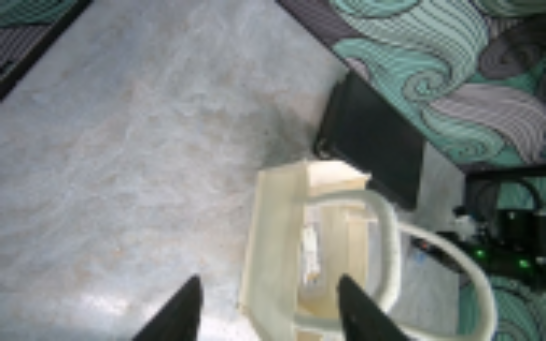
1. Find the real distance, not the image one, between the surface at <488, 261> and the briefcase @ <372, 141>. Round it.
about 0.32 meters
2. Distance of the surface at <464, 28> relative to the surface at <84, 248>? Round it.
about 0.81 meters
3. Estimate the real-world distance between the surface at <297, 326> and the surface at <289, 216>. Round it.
about 0.11 meters
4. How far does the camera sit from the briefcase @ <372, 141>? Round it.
about 0.45 meters
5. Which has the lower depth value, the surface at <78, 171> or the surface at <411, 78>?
the surface at <78, 171>
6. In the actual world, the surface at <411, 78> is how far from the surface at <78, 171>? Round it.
about 0.78 meters
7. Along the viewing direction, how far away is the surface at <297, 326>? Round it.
about 0.20 meters
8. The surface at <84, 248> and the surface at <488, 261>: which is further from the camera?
the surface at <488, 261>
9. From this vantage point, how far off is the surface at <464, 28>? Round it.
about 0.42 meters
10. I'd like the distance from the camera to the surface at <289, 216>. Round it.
about 0.26 meters
